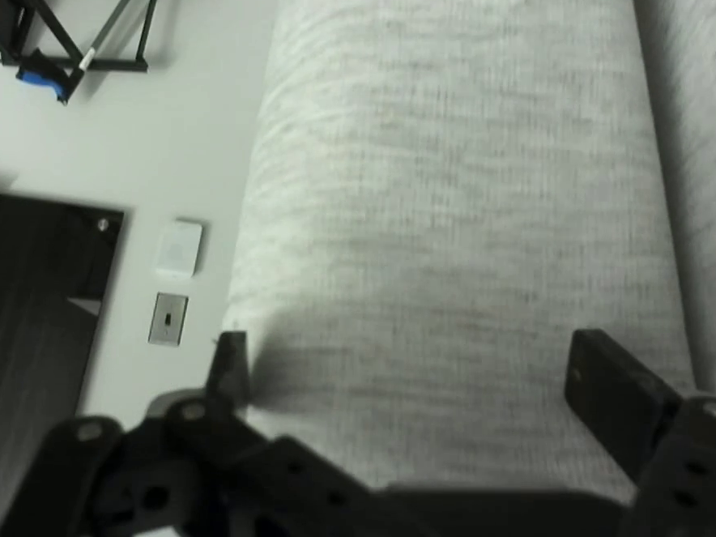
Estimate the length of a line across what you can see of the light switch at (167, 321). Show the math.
Physical size ≈ 11.5 cm
Opposite edges: (163, 344), (172, 294)
Size in the image = √((172 - 163)² + (344 - 294)²) = 51 px
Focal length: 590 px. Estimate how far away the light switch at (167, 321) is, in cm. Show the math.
Distance = focal length · physical size / size in the image = 590 · 11.5 / 51 = 133.0 cm
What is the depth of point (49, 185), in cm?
141.5
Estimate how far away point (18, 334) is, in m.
1.319
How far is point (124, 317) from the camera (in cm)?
133.9
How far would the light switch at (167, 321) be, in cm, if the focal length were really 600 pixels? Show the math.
Distance = focal length · physical size / size in the image = 600 · 11.5 / 51 = 135.3 cm
